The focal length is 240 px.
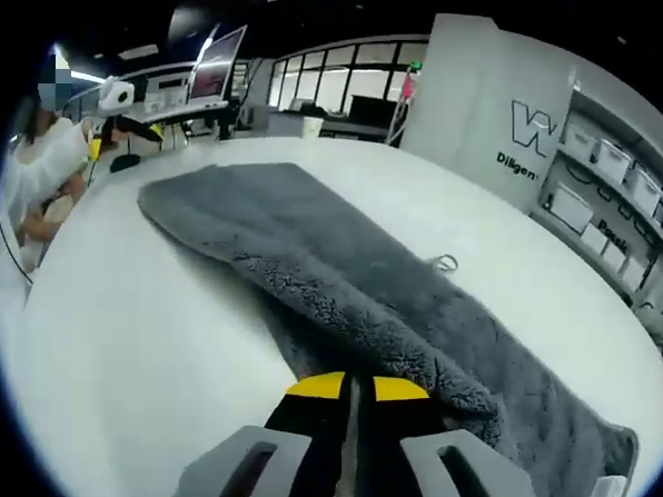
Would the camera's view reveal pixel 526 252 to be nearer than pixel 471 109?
Yes

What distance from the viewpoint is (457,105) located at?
1.934 m

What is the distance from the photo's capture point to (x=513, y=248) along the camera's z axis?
13.53 inches

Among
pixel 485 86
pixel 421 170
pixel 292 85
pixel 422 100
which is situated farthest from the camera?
pixel 292 85

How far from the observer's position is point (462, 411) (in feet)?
0.293

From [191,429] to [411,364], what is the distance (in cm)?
12.8

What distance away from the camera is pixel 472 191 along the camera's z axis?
25.15 inches

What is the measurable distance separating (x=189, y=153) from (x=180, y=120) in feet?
0.341

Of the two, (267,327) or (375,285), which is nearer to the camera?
(267,327)

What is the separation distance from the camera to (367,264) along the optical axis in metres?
0.213

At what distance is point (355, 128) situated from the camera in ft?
7.835

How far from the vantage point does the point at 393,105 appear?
2.958m

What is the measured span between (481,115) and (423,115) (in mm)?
680

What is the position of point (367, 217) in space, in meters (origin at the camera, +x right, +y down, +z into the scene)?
(0.047, -0.041, 0.305)

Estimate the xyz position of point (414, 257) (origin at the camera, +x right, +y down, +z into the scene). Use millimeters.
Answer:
(87, 9, 236)

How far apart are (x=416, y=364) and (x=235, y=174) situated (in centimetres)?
38.7

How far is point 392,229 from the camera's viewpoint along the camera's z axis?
29.9 centimetres
